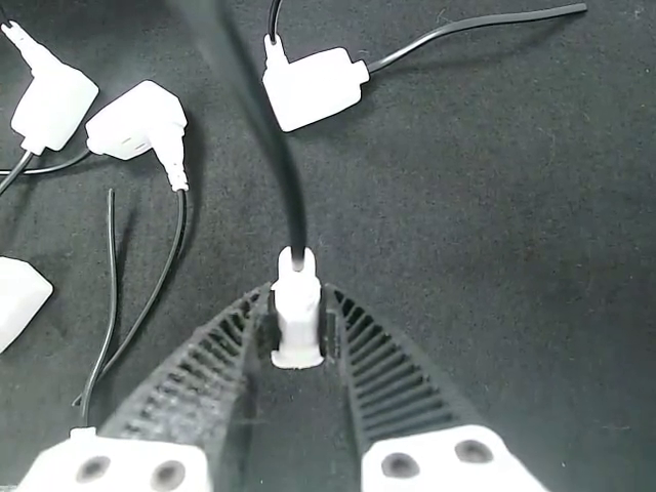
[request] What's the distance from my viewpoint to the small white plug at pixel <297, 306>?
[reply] Its depth is about 5.0 in.
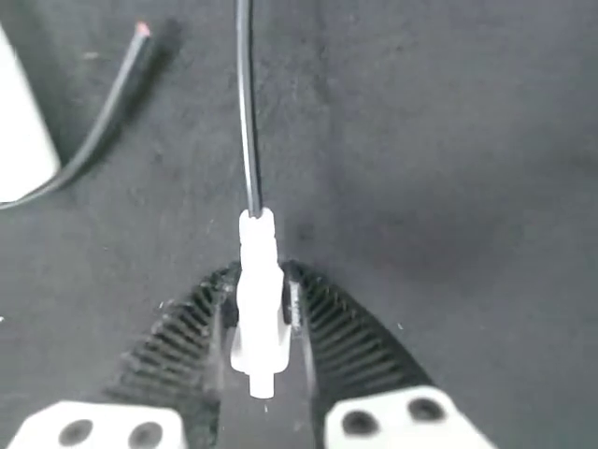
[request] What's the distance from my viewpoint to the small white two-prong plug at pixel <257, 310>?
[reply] Its depth is about 4.6 in.
